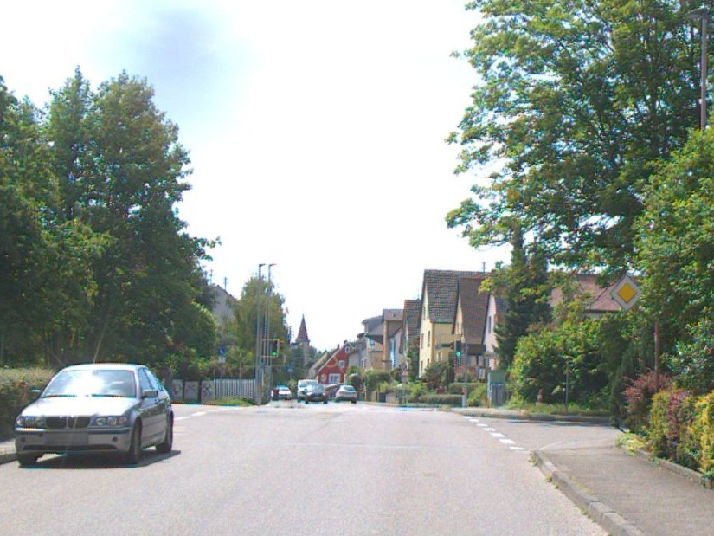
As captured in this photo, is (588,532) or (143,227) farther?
(143,227)

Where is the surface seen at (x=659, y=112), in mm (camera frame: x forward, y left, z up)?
(40274, -8747, 4286)

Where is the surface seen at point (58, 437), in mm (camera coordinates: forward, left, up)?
(19735, 4179, -2264)

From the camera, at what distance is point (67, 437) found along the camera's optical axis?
1973cm

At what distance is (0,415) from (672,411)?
13369 mm

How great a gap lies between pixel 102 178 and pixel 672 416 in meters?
50.7

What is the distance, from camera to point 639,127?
137ft

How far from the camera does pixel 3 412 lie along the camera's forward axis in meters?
26.1

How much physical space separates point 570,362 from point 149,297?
79.9 ft

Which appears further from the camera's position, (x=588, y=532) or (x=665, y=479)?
(x=665, y=479)

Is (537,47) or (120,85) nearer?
(537,47)

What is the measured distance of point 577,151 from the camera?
4268 centimetres

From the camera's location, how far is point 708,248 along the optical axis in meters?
17.1

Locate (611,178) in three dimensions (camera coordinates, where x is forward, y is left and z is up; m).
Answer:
(41.62, -7.62, 2.54)

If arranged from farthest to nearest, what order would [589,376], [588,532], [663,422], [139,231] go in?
[139,231]
[589,376]
[663,422]
[588,532]

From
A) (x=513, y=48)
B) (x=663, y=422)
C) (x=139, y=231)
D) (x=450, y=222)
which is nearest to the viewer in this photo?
(x=663, y=422)

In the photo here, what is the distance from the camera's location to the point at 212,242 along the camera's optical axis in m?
66.7

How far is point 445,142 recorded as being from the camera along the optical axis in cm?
4337

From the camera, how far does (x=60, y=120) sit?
210ft

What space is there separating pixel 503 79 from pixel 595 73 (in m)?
3.80

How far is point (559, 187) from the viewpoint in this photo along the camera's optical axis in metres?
41.0

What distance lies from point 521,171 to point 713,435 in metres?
30.3

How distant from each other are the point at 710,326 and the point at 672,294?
2.04 m
